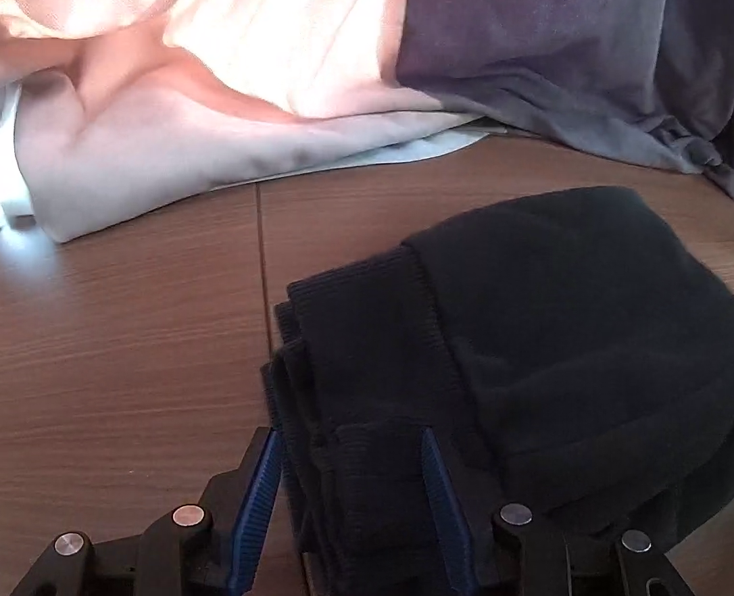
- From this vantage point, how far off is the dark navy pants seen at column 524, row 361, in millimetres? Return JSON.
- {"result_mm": 134}
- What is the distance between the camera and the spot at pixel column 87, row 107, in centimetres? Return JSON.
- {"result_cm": 24.8}
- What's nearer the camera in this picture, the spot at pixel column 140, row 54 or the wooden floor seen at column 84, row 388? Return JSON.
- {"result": "wooden floor seen at column 84, row 388"}
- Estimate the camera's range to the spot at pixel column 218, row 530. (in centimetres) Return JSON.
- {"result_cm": 6.9}
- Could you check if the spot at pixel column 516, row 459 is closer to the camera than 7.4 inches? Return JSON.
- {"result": true}
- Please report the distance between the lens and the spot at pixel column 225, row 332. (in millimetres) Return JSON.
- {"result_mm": 199}
